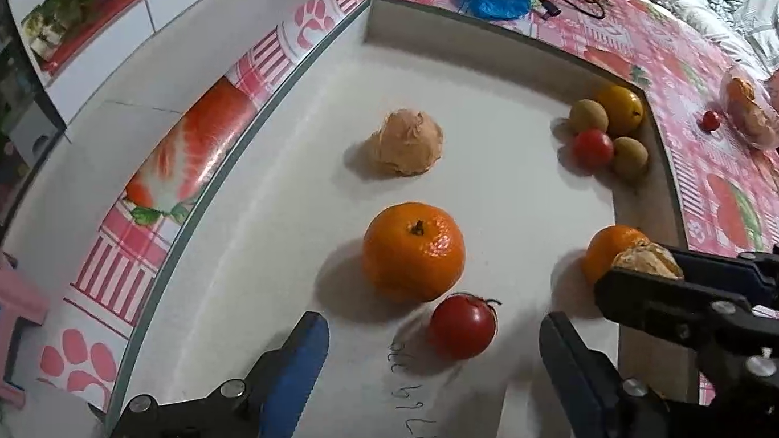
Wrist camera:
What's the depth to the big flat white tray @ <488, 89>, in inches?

8.5

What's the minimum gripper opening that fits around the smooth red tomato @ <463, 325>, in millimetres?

24

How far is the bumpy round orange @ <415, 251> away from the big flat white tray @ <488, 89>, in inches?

5.8

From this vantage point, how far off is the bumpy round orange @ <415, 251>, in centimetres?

11.3

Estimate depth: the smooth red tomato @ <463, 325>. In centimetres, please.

11.3

